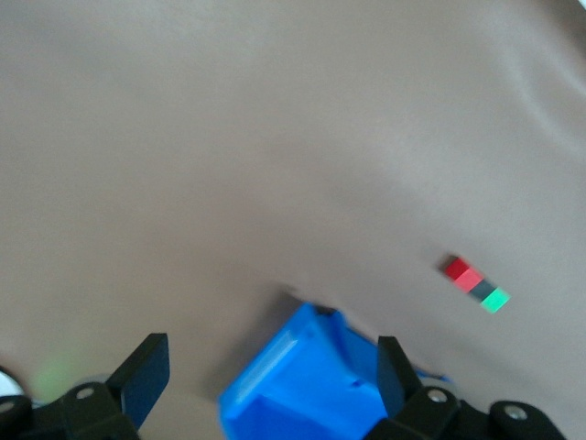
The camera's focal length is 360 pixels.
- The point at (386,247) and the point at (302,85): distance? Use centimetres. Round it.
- about 26 cm
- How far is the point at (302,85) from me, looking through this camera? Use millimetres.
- about 448 mm
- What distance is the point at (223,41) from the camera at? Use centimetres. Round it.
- about 43 cm
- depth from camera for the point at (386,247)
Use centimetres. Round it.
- about 54 cm
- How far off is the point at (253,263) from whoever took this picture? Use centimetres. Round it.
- about 54 cm
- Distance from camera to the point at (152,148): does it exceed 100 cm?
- nope
